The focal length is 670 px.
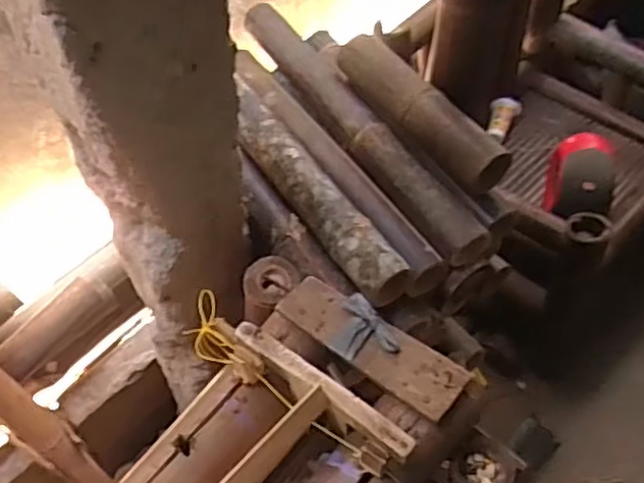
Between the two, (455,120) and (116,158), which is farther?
(455,120)

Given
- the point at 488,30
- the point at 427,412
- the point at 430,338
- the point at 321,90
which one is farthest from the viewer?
the point at 488,30

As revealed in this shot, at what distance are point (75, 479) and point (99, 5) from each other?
0.789 meters

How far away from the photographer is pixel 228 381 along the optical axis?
1.948 ft

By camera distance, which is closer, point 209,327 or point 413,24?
point 209,327

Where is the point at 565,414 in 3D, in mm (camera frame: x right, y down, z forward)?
(575, 410, 1583)

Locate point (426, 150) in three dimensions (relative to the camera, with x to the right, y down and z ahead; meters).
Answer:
(0.141, -0.123, 0.918)

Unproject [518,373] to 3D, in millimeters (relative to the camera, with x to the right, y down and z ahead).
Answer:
(459, 310, 1567)

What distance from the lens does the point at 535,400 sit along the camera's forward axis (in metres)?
1.585

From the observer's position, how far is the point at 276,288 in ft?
2.259

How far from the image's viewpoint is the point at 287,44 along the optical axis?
3.650 feet

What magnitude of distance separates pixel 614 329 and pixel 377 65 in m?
0.976

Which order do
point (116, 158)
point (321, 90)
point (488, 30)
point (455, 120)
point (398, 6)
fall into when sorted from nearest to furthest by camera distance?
point (116, 158) → point (455, 120) → point (321, 90) → point (488, 30) → point (398, 6)

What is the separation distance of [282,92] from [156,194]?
15.71 inches

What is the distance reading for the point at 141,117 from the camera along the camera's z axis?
2.168ft

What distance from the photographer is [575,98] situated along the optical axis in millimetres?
1644

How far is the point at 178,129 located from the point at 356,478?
40.3 centimetres

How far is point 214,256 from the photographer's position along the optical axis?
0.898 meters

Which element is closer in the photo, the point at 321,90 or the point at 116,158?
the point at 116,158

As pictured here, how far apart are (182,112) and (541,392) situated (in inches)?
47.50

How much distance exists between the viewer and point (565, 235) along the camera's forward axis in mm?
1286

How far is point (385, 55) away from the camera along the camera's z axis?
972 millimetres

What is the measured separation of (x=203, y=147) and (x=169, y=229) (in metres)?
0.115
